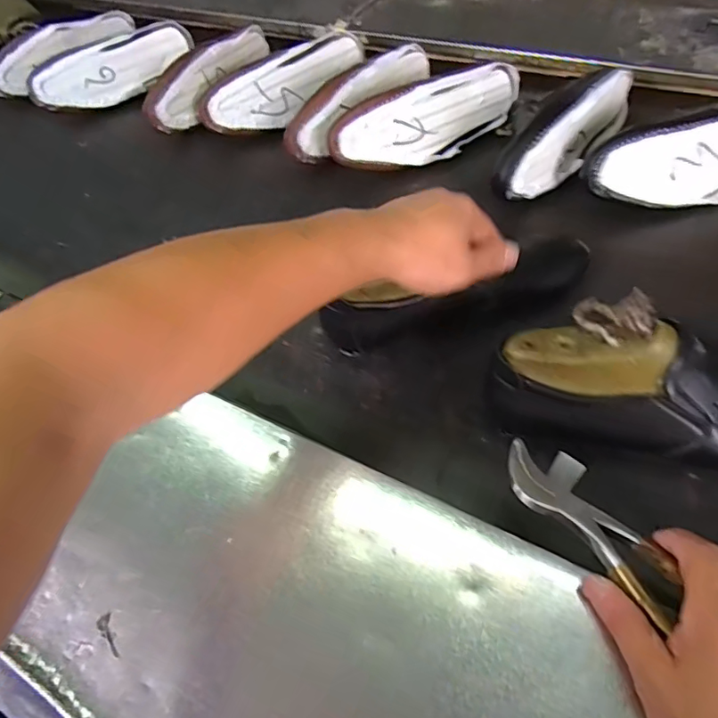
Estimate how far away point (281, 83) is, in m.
0.725
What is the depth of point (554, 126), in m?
0.570
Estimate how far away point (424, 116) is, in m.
0.632
